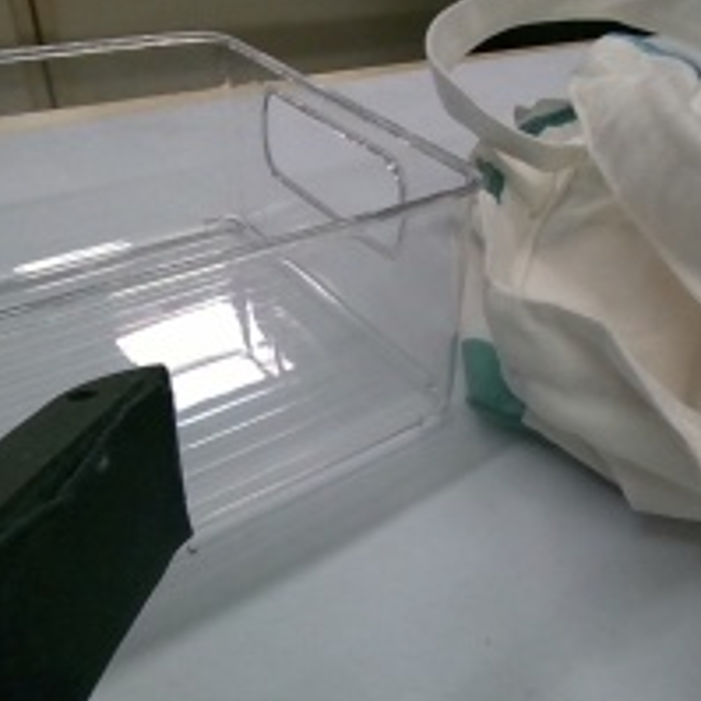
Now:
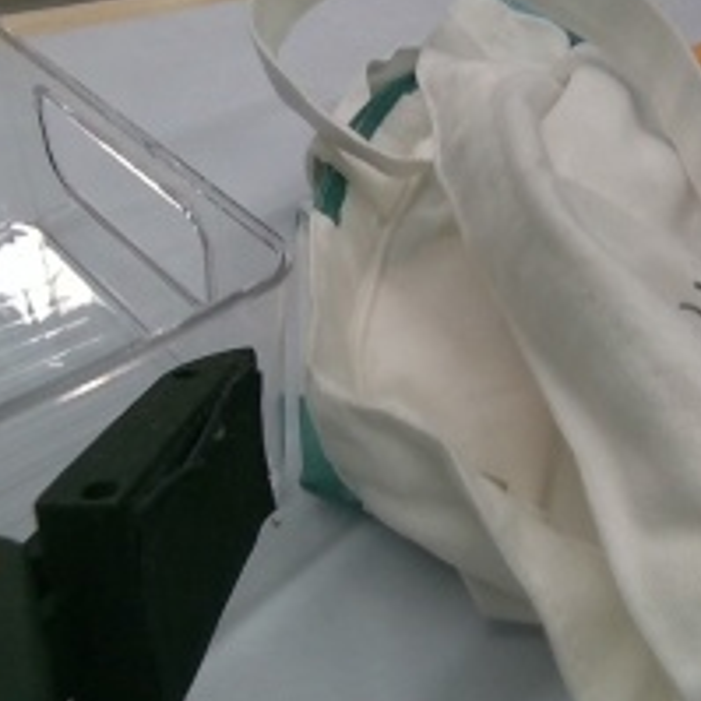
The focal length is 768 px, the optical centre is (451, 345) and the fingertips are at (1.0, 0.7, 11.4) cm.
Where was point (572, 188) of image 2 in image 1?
out of view
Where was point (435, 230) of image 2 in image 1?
[580, 223]
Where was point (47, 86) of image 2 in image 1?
[276, 86]
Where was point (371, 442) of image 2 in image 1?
[540, 335]
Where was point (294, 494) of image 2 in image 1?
[457, 418]
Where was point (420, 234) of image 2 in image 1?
[567, 226]
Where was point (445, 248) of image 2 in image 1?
[591, 232]
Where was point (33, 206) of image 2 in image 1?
[242, 202]
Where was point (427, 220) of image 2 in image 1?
[574, 216]
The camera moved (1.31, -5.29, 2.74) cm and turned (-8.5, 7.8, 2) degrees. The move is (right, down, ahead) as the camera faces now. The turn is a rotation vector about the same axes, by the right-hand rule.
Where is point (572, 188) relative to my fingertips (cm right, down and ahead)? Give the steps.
Match in image 1: out of view, so can't triangulate
Estimated depth ≈ 17.6 cm
Right of the camera = (x - centre x) * depth / focal length = (572 - 451) * 17.6 / 768 = 2.8 cm
Down from the camera = (y - centre y) * depth / focal length = (188 - 345) * 17.6 / 768 = -3.6 cm
From the fingertips = (right, down, depth) - fingertips = (2.8, -3.6, 17.6) - (1.0, 0.7, 11.4) = (1.8, -4.3, 6.2) cm
Between the fingers? no
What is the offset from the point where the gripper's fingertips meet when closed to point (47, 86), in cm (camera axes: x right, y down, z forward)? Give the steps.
Match in image 1: (276, 86)
Lens distortion: small
Without the rotation = (276, 86) rotated by (8.5, -7.8, -2) degrees = (134, -55)
Parallax in y = -55 - 86 = -141 px
Pixels from centre = -55 - 345 = -400 px
Depth = (focal length * move down - pixels from centre * move ahead) / parallax = (768 * (-5.29) - (-400) * 2.74) / (-141) = (-4062.72 - (-1096)) / (-141) = -2966.72 / (-141) = 21.0 cm
Right of the camera ≈ -11.2 cm
Down from the camera ≈ -7.2 cm
From the fingertips = (right, down, depth) - fingertips = (-11.2, -7.2, 21.0) - (1.0, 0.7, 11.4) = (-12.2, -7.9, 9.6) cm
Between the fingers? no
